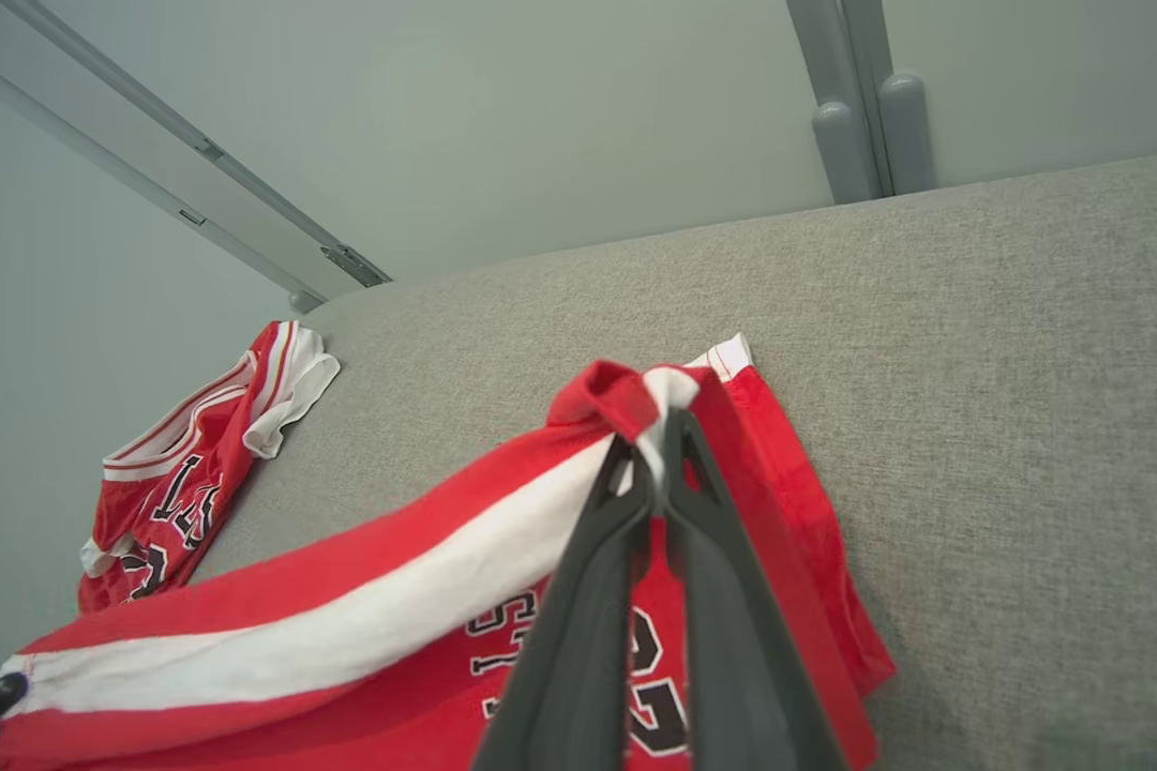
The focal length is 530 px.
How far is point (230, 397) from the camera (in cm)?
40.5
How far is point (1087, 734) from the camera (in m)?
0.117
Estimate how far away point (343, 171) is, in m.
0.801
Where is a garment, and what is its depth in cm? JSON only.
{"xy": [179, 469], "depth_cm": 40.8}
